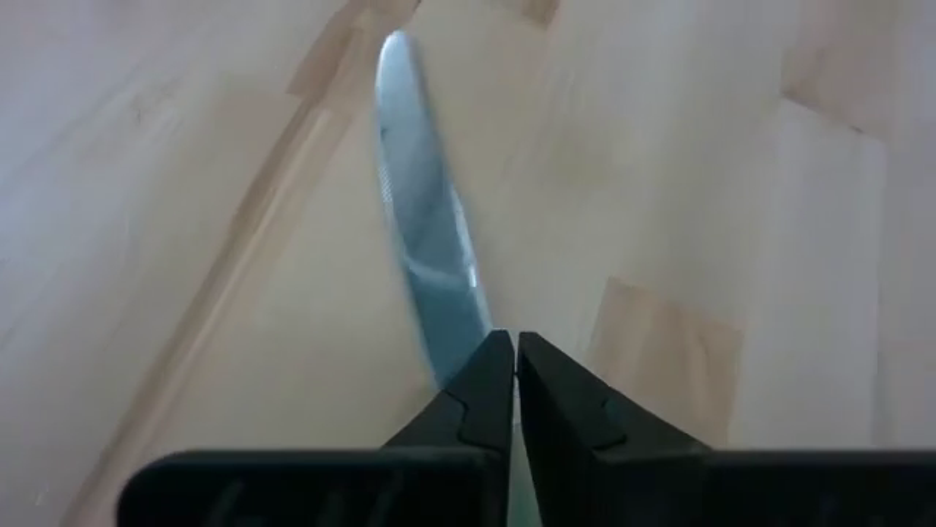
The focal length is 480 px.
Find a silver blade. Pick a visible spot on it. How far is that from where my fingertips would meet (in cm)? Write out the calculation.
Where the fingertips would meet: pixel (515, 350), depth: about 11.0 cm
Silver blade: pixel (420, 198), depth: about 13.6 cm
Ahead = object depth - fingertip depth = 13.6 - 11.0 = 2.6 cm
Right of the fingertips: about -2.5 cm
Down from the fingertips: about -3.9 cm
Distance = sqrt(ahead^2 + right^2 + down^2) = sqrt(2.6^2 + (-2.5)^2 + (-3.9)^2) = 5.3 cm
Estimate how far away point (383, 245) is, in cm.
13.1
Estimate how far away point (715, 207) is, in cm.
15.2
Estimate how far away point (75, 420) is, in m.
0.106
